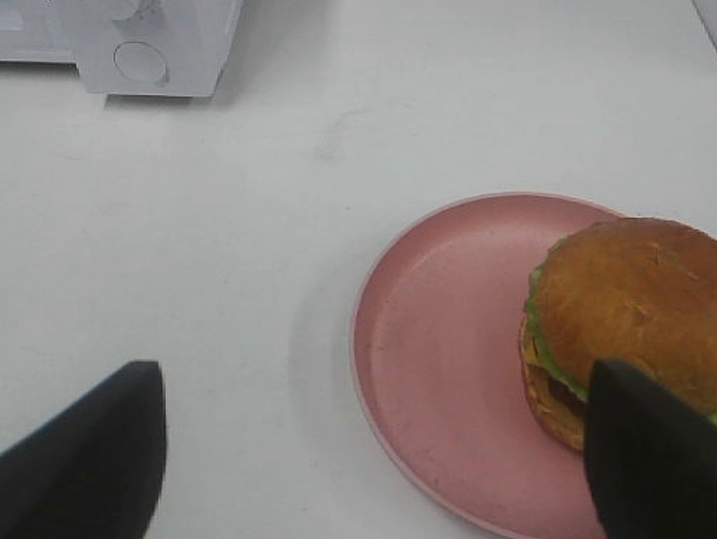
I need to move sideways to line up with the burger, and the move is 11.2 centimeters to the right.
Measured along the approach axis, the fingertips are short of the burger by 15.2 centimeters.
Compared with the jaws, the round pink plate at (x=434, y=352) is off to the right.
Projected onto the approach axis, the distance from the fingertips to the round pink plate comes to 23.5 centimeters.
